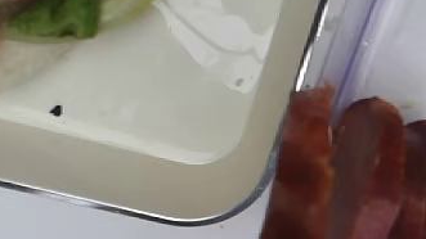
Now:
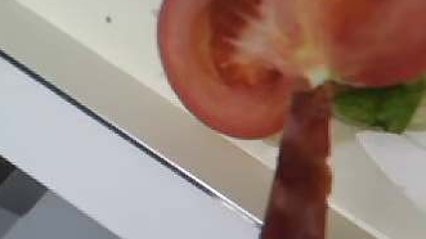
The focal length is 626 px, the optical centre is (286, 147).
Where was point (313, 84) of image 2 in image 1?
out of view
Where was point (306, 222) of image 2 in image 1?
moved
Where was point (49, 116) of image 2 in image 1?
out of view
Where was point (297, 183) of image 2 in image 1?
moved
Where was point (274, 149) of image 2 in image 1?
out of view
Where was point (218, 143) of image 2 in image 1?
out of view
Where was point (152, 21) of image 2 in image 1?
out of view
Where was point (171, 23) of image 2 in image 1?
out of view
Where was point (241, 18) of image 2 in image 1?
out of view
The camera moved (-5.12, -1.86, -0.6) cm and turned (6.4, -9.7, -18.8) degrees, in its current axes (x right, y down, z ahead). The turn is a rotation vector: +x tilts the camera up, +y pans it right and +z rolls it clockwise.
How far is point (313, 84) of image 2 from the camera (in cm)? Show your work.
Match in image 1: out of view, so can't triangulate
Estimated depth: about 19.6 cm
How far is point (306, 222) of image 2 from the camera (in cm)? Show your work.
Match in image 1: it moved, so can't triangulate
Estimated depth: about 10.8 cm
